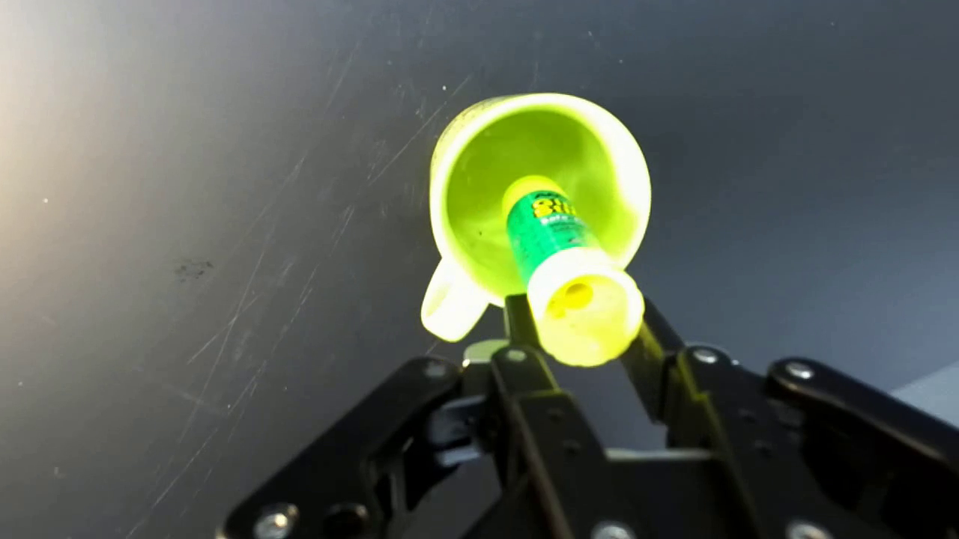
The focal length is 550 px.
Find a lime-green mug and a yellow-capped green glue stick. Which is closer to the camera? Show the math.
Lime-green mug: at (551, 135), depth ≈ 28.3 cm
Yellow-capped green glue stick: at (584, 296), depth ≈ 16.6 cm
Comparison: 16.6 < 28.3
Answer: yellow-capped green glue stick
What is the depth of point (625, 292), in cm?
15.4
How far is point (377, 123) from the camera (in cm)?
28.6
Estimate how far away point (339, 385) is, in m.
0.33
